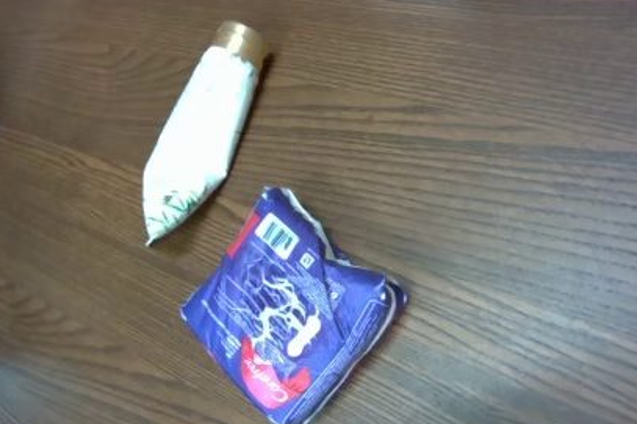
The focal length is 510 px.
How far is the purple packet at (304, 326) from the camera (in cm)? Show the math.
True size ~ 12.3 cm
Edge pixels: (223, 256), (352, 368)
Apparent size = sqrt((352 - 223)**2 + (368 - 256)**2) = 171 px
Distance from the camera = focal length * true size / apparent size = 510 * 12.3 / 171 = 36.7 cm
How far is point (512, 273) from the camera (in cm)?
34.6
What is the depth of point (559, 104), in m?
0.352
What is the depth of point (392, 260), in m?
0.383
